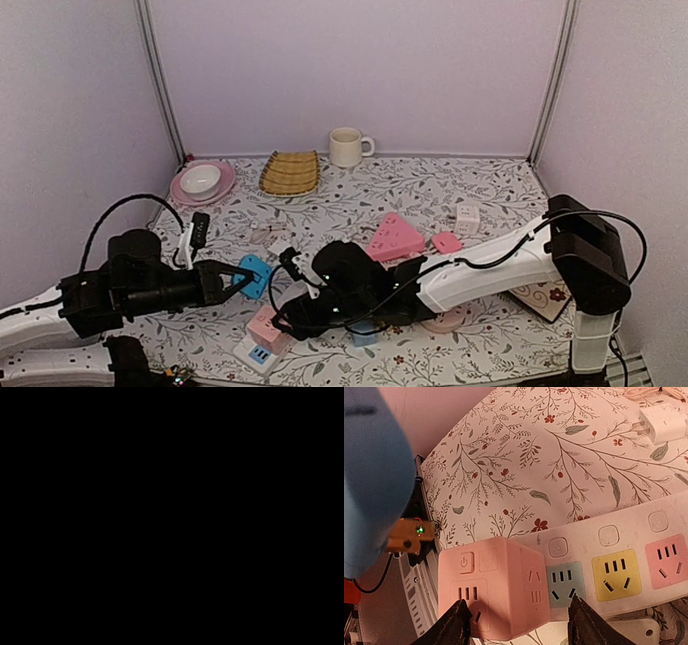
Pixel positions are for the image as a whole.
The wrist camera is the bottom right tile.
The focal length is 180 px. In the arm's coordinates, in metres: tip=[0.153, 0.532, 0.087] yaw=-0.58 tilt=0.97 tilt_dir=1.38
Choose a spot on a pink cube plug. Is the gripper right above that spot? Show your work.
Pink cube plug: pixel (495, 586)
Where the gripper would land: (519, 608)
Offset right in the picture ≈ -0.007 m
Offset up in the picture ≈ 0.013 m
Picture right, in the arm's axes = (cos(yaw), sin(yaw)) = (cos(-0.58), sin(-0.58)) = (0.836, -0.548)
Picture up, in the arm's axes = (-sin(yaw), cos(yaw)) = (0.548, 0.836)
Move = offset right × picture right + offset up × picture up = -0.007 × (0.836, -0.548) + 0.013 × (0.548, 0.836) = (0.001, 0.015) m
Target = tip + move = (0.153, 0.532) + (0.001, 0.015) = (0.154, 0.547) m
Length of the move = √(0.001² + 0.015²) = 0.015 m
Lined up (within 0.02 m)? 0.015 < 0.02, so yes
